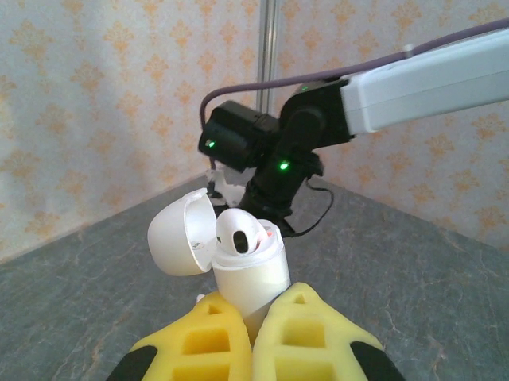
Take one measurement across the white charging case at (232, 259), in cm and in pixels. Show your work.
True size ~ 3.8 cm
Endpoints: (167, 207), (278, 295)
Size in the image = sqrt((278 - 167)**2 + (295 - 207)**2) = 142 px
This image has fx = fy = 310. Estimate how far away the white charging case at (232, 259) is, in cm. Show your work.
Depth = focal length * true size / size in the image = 310 * 3.8 / 142 = 8.3 cm
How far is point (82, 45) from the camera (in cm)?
53.2
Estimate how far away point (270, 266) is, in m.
0.08
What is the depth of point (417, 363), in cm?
41.7
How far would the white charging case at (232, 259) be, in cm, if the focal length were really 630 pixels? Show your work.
Depth = focal length * true size / size in the image = 630 * 3.8 / 142 = 16.9 cm
